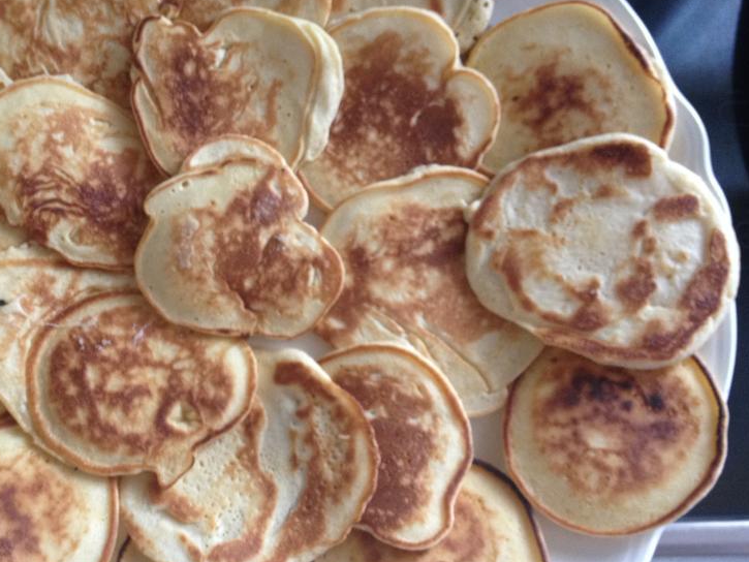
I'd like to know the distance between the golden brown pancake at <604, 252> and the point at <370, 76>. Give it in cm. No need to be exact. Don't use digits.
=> Ten centimetres.
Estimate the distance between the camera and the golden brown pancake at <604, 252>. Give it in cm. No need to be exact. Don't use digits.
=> Thirty-nine centimetres.
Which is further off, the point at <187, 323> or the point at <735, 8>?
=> The point at <735, 8>.
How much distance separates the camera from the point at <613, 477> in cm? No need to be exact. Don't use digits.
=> Forty centimetres.
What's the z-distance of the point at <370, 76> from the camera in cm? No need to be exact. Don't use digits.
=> Forty-two centimetres.
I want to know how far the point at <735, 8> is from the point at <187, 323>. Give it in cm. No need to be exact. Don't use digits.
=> Twenty-six centimetres.
